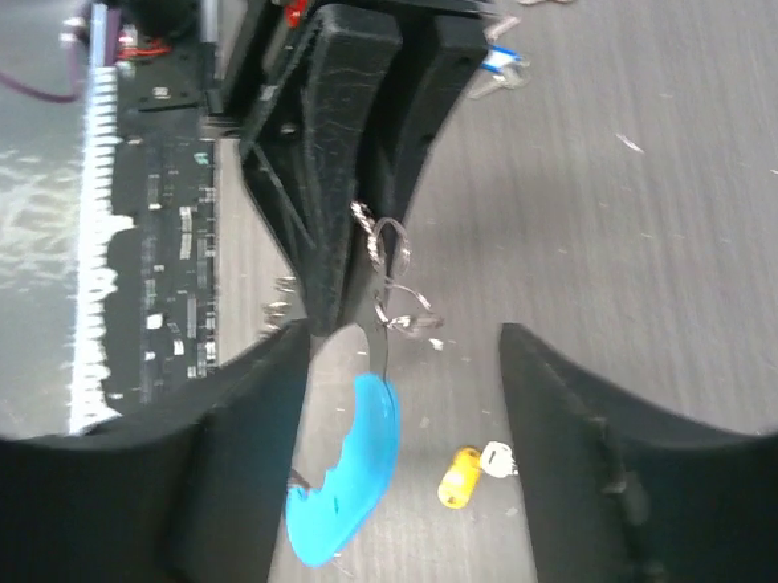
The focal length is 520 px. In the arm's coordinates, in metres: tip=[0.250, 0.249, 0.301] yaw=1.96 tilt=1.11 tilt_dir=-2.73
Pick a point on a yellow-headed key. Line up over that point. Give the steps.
Yellow-headed key: pixel (463, 473)
Spot straight below the gripper: (428, 373)
Gap right in the picture ~ 0.027 m
Gap up in the picture ~ -0.077 m
Picture right, in the arm's axes = (cos(yaw), sin(yaw)) = (cos(1.96), sin(1.96)) = (-0.379, 0.925)
Picture up, in the arm's axes = (-sin(yaw), cos(yaw)) = (-0.925, -0.379)
Move = gap right * picture right + gap up * picture up = 0.027 * (-0.379, 0.925) + (-0.077) * (-0.925, -0.379) = (0.061, 0.054) m
New position = tip + move = (0.250, 0.249) + (0.061, 0.054) = (0.311, 0.303) m
Length of the move = sqrt(0.061**2 + 0.054**2) = 0.081 m
Lined up already (within 0.02 m)? 0.081 >= 0.02, so no
